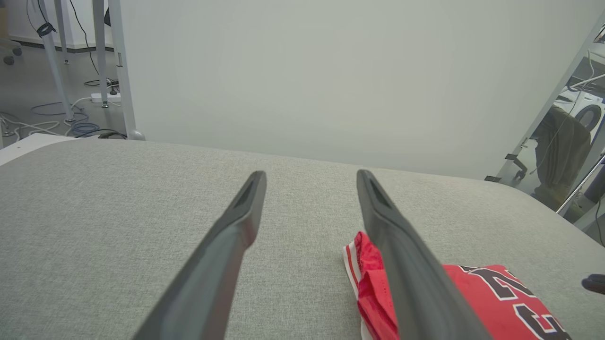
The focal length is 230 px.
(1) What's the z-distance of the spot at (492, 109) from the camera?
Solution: 66.2 cm
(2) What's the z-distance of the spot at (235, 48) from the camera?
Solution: 56.5 cm
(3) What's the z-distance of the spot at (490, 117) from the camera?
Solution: 67.7 cm
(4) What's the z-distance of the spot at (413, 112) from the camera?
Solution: 66.1 cm
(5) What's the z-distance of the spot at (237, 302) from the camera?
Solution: 20.2 cm
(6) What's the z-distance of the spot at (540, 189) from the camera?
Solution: 145.4 cm
